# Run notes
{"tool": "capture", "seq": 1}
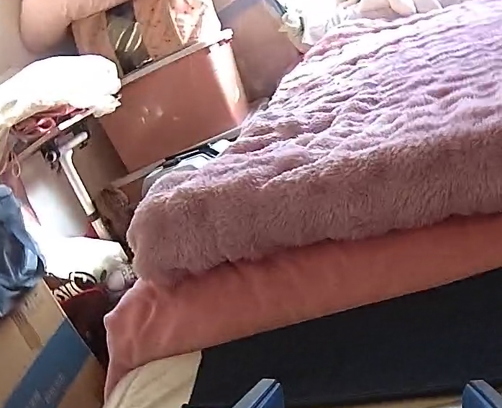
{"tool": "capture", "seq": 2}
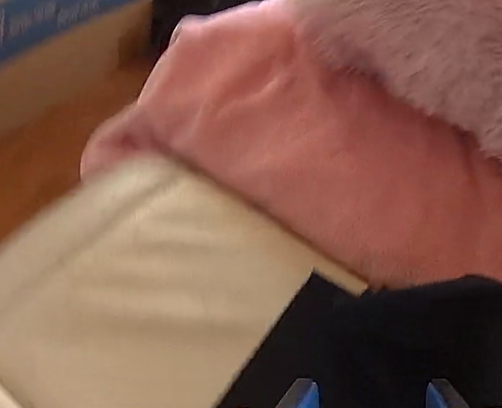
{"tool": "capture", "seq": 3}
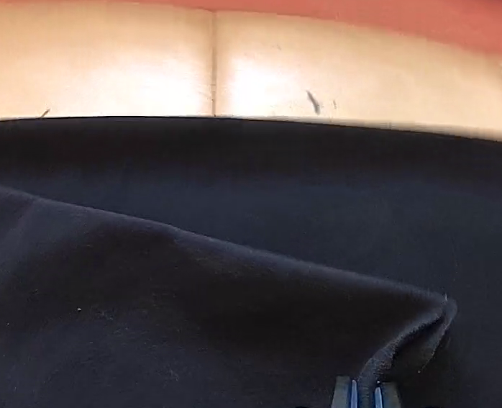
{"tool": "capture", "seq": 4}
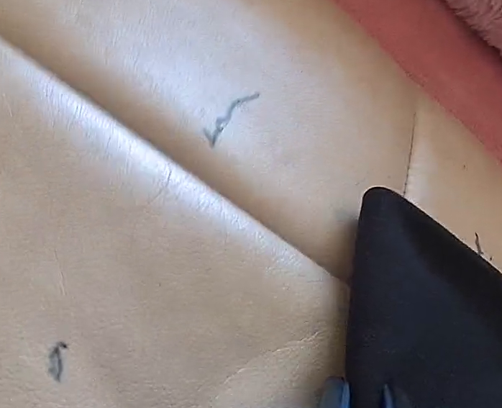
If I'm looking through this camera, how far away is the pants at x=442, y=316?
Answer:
Approximately 0.19 m
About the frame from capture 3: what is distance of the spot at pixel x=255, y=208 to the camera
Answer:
Approximately 0.22 m
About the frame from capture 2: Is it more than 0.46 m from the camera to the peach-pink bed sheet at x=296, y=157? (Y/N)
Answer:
N
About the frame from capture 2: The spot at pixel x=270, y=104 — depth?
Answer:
Approximately 0.35 m
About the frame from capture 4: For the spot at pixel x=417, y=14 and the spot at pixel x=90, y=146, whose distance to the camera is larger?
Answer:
The spot at pixel x=417, y=14
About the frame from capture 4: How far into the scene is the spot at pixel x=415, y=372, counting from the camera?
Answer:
Approximately 0.17 m
